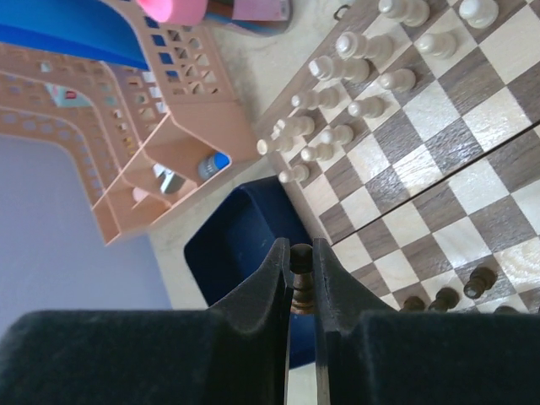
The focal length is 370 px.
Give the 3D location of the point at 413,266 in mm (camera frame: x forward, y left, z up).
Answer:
(274, -111, -50)

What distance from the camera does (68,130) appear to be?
24.12 inches

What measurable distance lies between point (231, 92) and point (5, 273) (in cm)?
44.9

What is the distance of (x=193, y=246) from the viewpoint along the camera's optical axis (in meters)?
0.48

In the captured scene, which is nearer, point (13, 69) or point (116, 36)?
point (116, 36)

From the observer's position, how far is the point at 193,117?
0.38 m

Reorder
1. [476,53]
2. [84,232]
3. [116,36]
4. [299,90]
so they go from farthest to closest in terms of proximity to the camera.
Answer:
[84,232] → [116,36] → [299,90] → [476,53]

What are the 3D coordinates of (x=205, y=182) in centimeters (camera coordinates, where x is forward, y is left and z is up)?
(43.3, 7.3, 2.3)

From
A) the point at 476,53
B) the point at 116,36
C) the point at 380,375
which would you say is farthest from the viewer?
the point at 116,36

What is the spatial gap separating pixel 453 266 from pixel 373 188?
3.27 inches

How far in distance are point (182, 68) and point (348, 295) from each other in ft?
1.21

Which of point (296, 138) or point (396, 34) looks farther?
point (296, 138)

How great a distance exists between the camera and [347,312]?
2.90 inches

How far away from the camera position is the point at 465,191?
0.23 m

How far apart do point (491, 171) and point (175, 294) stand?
0.58 m

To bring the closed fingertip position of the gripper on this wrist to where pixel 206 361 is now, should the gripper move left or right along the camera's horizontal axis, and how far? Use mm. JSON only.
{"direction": "left", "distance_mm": 19}

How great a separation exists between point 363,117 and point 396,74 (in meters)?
0.05

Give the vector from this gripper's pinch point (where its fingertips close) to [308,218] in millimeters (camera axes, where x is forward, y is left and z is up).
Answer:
(198, -24, 3)

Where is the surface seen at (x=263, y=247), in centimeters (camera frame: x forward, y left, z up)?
(44.8, 0.7, -5.5)

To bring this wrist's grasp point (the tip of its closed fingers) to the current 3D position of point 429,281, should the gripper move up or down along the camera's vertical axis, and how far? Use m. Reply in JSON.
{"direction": "down", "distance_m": 0.043}

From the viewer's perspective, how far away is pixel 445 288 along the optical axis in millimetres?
259

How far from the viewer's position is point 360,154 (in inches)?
11.29

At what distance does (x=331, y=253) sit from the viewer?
0.12 m

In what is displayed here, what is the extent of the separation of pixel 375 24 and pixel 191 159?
272mm

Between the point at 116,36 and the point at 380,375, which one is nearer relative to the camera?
the point at 380,375

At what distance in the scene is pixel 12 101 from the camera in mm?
516

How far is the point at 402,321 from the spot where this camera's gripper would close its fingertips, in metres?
0.12
